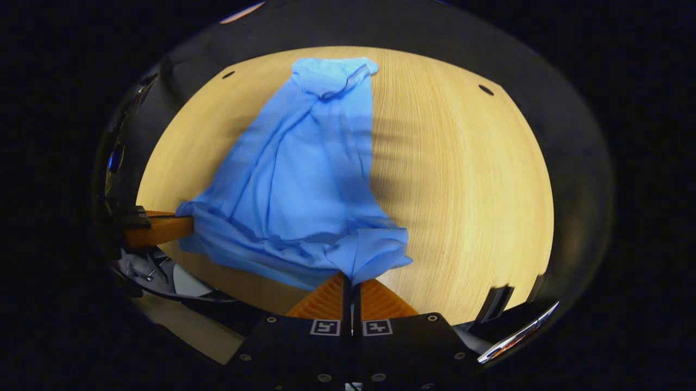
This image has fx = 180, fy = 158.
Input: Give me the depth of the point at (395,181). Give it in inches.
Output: 8.2 inches
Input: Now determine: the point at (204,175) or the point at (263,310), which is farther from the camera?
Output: The point at (204,175)
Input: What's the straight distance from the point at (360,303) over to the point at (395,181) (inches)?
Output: 6.4 inches
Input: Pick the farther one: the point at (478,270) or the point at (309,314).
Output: The point at (478,270)
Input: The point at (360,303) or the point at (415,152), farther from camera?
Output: The point at (415,152)
